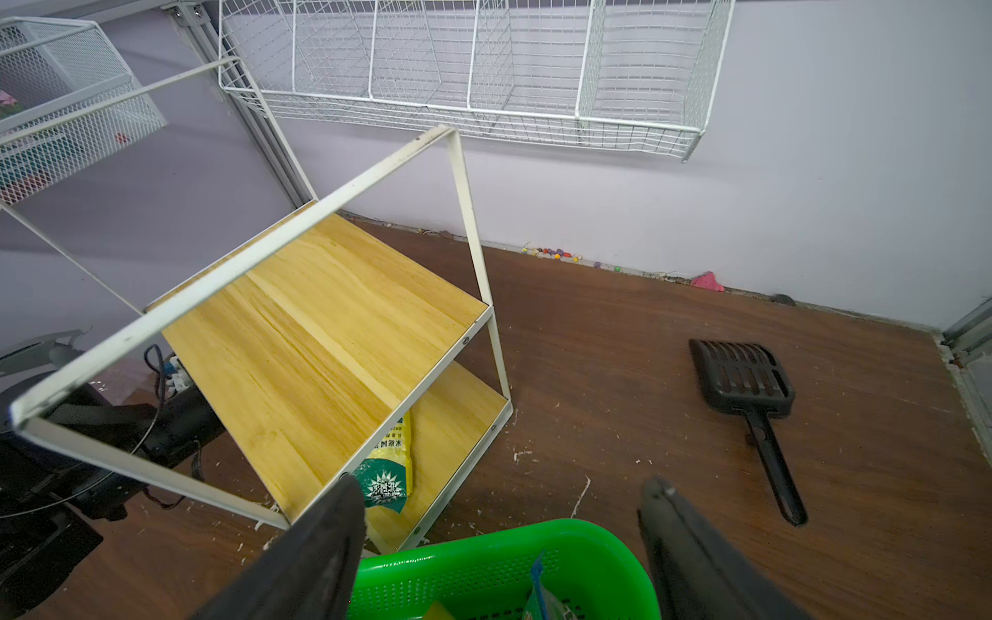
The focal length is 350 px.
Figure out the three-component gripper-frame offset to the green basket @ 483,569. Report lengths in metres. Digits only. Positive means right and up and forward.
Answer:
-0.014, -0.251, +0.116
